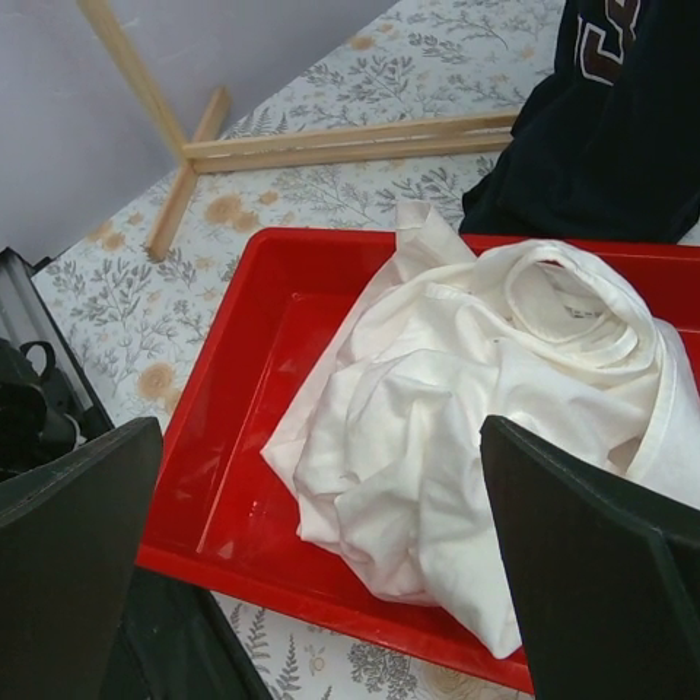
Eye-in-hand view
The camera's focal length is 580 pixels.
Input: What horizontal direction, left or right, takes the white cloth at 455,336 to the red tray at 222,525 in this picture?
Output: left
Input: Direction check: does moving the navy sleeveless jersey at 652,102 to the white cloth at 455,336 mean going left or right in the image?
Output: left
Input: To reach the red tray at 222,525 in this image, which way should the navy sleeveless jersey at 652,102 go vertically?
Output: down
Input: Using the red tray at 222,525 as the anchor, which vertical direction in the image is the white cloth at 455,336? Answer up or down.
Output: up
